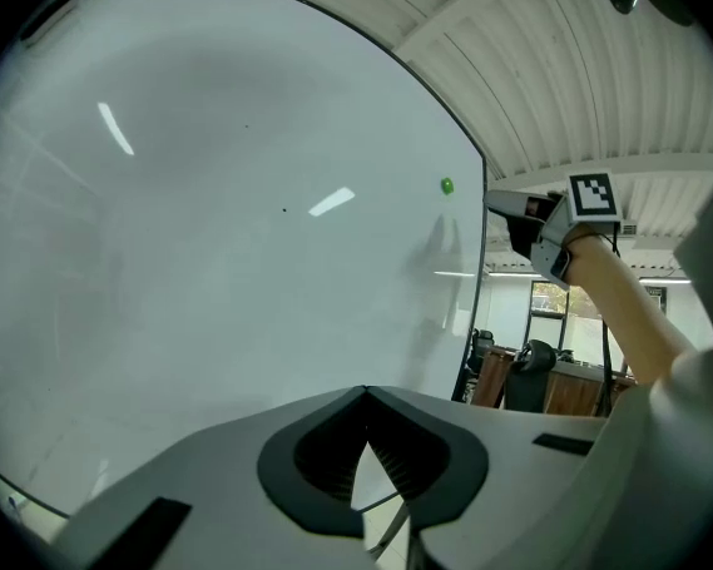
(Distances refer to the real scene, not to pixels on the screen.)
[INFO] spatial distance pixel (535, 293) to pixel (506, 313): 0.9 m
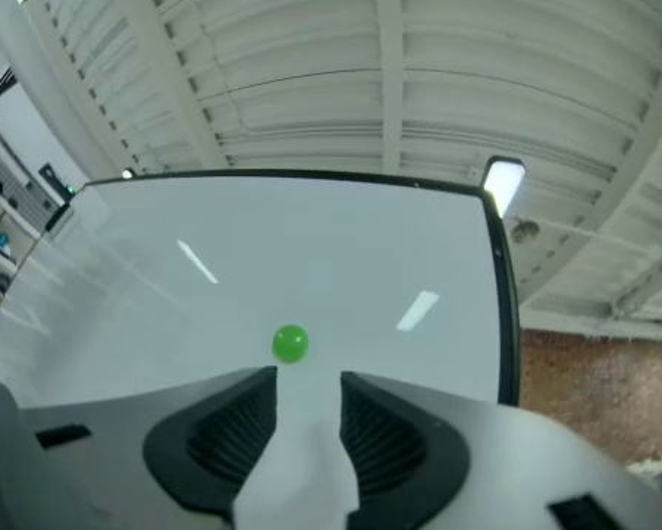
[INFO] spatial distance pixel (288, 163) to pixel (110, 150): 2.4 m
